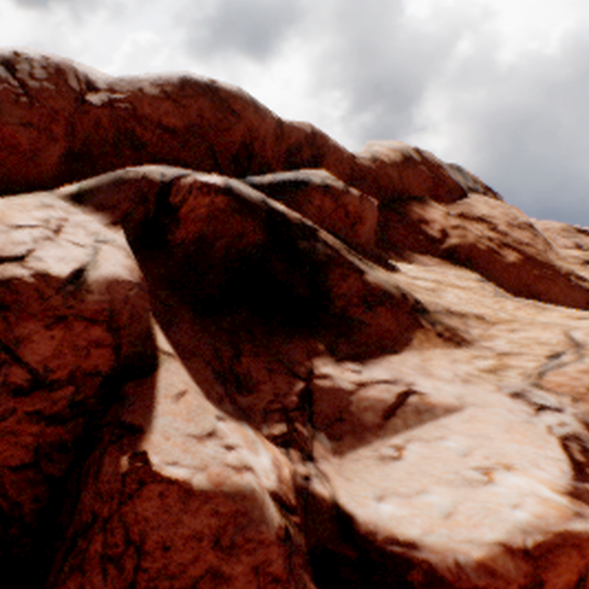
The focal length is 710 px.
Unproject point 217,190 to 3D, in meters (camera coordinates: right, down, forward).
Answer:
(-2.33, -3.00, 20.45)

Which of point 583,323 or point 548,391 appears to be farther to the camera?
point 583,323

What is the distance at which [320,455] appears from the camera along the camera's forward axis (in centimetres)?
1673

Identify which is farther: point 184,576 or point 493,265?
point 493,265

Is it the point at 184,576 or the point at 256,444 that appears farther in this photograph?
the point at 256,444

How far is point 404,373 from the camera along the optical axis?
769 inches

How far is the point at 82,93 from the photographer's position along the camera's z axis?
25307mm

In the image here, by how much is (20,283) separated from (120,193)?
631 cm

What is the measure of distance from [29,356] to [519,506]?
10562mm

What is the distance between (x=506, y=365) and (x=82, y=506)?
41.7 feet

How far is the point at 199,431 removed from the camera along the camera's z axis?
572 inches

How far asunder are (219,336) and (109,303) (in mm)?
3589

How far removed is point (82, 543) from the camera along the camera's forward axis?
13311mm

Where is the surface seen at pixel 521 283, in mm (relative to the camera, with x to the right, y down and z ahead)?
(9572, -452, 33104)

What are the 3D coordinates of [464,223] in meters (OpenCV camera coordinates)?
(7.27, -3.13, 33.47)

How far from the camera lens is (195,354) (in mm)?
17348

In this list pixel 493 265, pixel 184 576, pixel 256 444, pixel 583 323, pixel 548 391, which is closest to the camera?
pixel 184 576

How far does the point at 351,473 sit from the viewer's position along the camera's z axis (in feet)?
54.1

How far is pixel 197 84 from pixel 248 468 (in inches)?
686

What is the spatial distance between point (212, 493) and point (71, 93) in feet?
56.9

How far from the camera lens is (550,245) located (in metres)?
36.8

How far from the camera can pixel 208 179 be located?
2049 centimetres

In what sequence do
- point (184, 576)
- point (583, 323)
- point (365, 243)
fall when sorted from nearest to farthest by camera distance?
point (184, 576) < point (583, 323) < point (365, 243)
